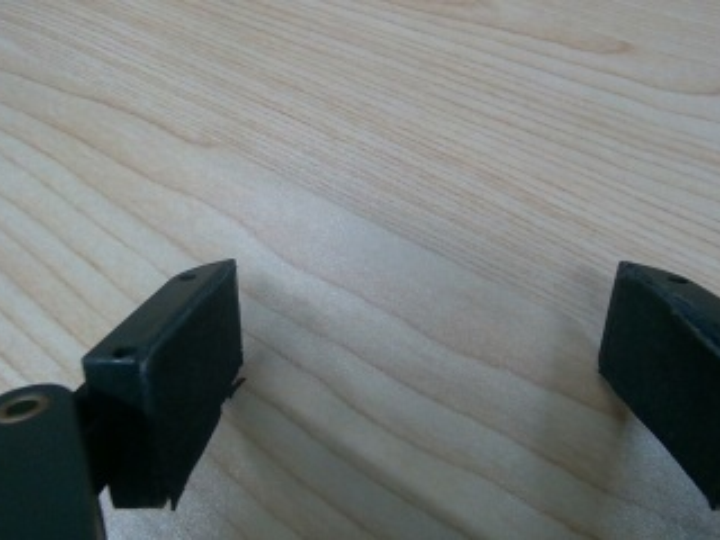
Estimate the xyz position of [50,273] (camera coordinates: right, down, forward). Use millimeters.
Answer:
(-74, 1, 119)

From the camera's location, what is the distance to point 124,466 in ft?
0.216

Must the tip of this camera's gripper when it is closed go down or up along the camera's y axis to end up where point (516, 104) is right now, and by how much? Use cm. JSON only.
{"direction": "up", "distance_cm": 5.4}

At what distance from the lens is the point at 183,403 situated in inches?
2.80

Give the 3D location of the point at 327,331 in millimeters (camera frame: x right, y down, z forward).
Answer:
(-7, 14, 109)

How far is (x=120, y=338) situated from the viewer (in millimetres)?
67

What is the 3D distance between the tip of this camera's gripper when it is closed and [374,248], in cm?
1.5

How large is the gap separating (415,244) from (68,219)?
88 millimetres

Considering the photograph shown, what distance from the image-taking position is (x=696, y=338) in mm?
65

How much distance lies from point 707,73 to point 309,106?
0.117 metres

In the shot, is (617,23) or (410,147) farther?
(617,23)

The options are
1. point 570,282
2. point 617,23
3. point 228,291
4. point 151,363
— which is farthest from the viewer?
point 617,23

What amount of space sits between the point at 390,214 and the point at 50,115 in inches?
4.16

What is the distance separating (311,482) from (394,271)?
0.160ft

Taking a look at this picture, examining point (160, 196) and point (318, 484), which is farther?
point (160, 196)

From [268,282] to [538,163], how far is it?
7.6cm

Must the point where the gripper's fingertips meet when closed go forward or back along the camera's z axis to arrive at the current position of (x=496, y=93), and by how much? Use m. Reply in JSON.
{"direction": "forward", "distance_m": 0.028}

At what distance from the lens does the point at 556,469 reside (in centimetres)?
9.3

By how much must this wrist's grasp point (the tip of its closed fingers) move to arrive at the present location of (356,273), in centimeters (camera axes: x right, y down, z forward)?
(-1.3, -0.6, 0.3)

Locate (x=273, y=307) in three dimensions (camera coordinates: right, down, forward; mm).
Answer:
(-20, 8, 112)

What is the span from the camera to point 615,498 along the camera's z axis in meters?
0.090

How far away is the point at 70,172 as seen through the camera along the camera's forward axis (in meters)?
0.134

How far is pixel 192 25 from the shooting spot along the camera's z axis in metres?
0.162

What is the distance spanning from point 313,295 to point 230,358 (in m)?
0.026

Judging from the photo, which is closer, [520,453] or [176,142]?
[520,453]

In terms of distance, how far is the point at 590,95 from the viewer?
13.8 centimetres

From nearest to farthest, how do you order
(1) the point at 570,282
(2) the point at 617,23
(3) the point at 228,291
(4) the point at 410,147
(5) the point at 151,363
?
(5) the point at 151,363, (3) the point at 228,291, (1) the point at 570,282, (4) the point at 410,147, (2) the point at 617,23
